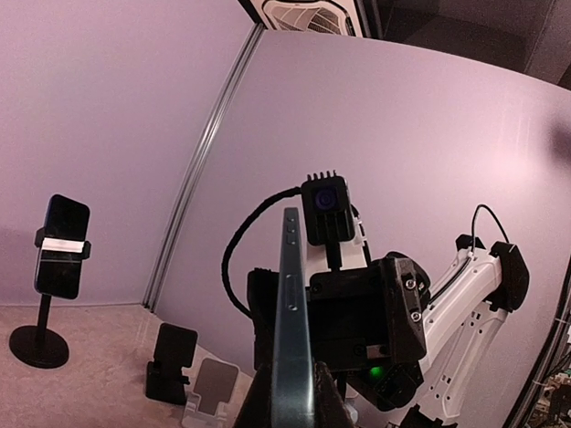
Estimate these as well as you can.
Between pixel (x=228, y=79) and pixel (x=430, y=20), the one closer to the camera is pixel (x=228, y=79).
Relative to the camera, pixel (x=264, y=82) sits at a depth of 90 centimeters.
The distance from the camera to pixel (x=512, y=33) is 230 centimeters.
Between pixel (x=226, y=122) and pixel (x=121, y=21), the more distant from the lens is pixel (x=226, y=122).
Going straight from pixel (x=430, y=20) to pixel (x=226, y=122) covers 298 centimeters.
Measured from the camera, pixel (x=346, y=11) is 223 centimeters away.
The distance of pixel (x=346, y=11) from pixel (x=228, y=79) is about 191 centimeters.
